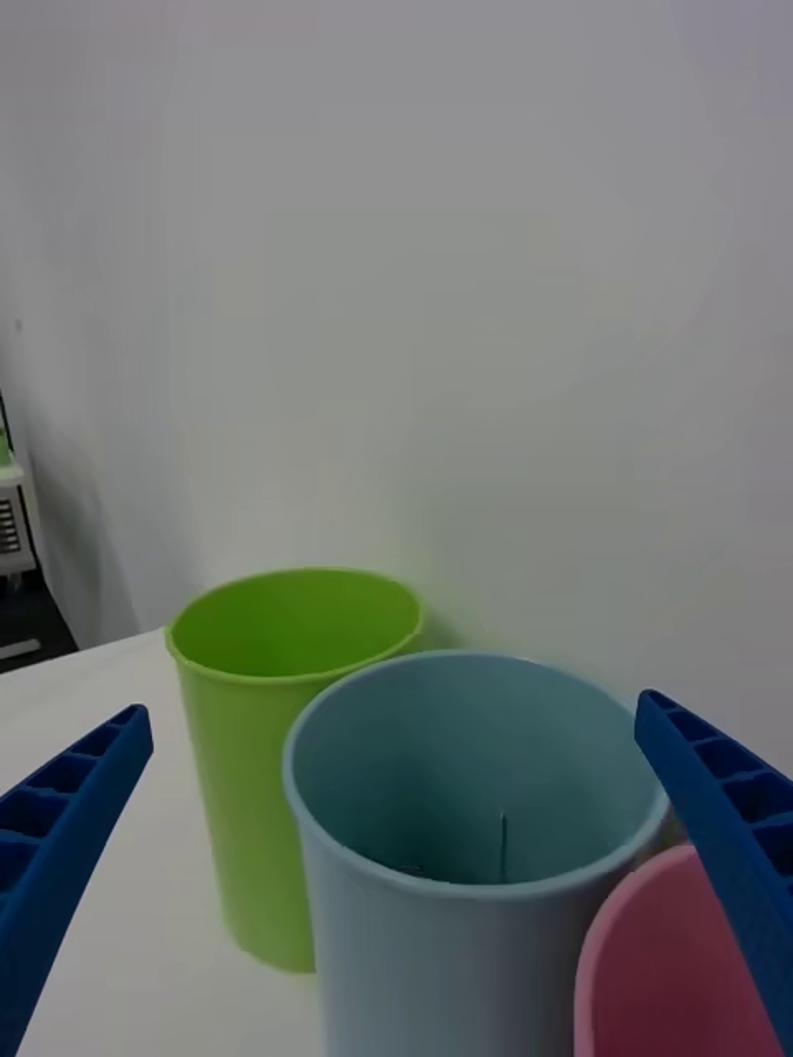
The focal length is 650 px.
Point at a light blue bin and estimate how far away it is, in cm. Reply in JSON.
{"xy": [470, 808], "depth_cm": 38.1}
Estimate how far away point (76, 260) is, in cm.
111.4
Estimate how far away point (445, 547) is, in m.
0.440
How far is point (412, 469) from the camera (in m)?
0.451
